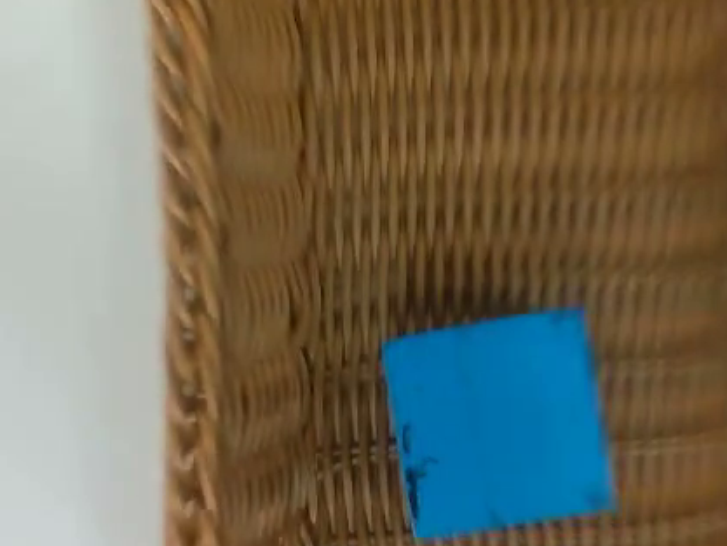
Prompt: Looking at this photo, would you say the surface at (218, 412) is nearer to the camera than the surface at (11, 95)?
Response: yes

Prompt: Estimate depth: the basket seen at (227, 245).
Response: Looks like 28.4 cm.

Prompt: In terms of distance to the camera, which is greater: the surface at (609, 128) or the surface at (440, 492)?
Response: The surface at (609, 128) lies farther out.

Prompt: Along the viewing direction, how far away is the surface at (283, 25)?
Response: Around 32.0 cm.

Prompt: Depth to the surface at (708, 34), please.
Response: 31.7 cm, roughly.

